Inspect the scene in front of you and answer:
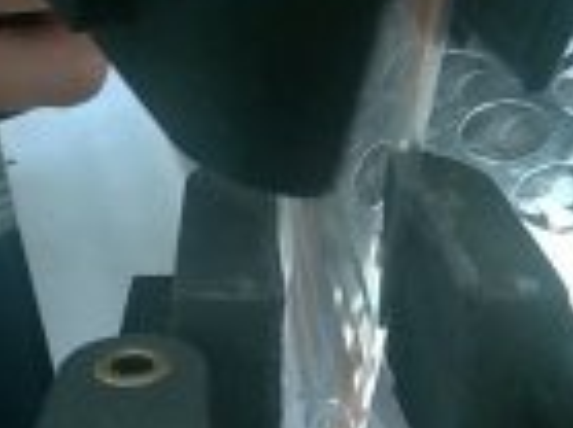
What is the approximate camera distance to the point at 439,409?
8.5 centimetres

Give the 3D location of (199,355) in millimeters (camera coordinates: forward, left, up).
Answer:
(73, 7, -12)

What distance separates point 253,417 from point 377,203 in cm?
2.5

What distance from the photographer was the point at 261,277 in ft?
0.259

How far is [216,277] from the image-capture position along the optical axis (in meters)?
0.079

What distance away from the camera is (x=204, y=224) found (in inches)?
3.50

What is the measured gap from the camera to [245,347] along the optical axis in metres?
0.077

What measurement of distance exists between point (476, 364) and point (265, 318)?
0.019 metres

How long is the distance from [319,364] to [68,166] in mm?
247

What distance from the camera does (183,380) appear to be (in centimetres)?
7.0

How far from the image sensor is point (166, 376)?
0.070 metres

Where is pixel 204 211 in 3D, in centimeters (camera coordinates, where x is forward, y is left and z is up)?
(9.1, 0.8, 0.0)

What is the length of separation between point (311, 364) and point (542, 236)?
81mm

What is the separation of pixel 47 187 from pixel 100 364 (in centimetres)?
26.7

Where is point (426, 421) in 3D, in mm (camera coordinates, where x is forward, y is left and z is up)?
(89, -14, -21)

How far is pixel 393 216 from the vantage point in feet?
0.299

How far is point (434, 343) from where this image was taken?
8.6 cm
